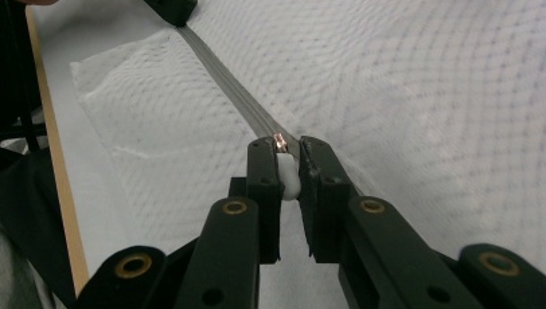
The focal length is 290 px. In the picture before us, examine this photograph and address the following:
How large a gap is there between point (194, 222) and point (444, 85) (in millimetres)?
129

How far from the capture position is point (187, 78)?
18.2 centimetres

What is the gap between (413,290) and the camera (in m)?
0.047

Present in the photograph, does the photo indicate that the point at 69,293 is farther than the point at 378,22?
Yes

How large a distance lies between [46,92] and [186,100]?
0.557ft

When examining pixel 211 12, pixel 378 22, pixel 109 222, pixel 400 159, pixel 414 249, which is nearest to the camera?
pixel 414 249

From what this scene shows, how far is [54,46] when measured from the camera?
0.276 metres

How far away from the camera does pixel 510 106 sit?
0.381ft

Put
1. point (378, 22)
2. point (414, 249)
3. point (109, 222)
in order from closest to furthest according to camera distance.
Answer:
point (414, 249) < point (378, 22) < point (109, 222)

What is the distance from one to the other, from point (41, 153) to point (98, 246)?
17.4cm

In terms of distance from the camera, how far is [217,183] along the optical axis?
14.5cm

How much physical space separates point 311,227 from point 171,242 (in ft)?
0.302

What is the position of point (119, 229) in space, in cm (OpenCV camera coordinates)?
(-8.8, 4.3, 16.6)

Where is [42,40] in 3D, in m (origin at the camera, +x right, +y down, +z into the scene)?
(-0.234, -0.115, 0.291)

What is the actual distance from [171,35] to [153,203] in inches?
4.89

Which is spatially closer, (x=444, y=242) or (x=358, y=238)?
(x=358, y=238)

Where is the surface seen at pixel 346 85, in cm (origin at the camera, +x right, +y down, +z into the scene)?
(3.5, -3.3, 14.1)

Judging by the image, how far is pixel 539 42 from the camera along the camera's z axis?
0.392 feet

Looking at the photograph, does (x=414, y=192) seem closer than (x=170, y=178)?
Yes

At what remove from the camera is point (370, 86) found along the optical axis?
135 millimetres

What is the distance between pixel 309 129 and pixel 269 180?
6.2 cm

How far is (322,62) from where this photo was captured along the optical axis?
0.153 m

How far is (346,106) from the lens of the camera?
0.138 m
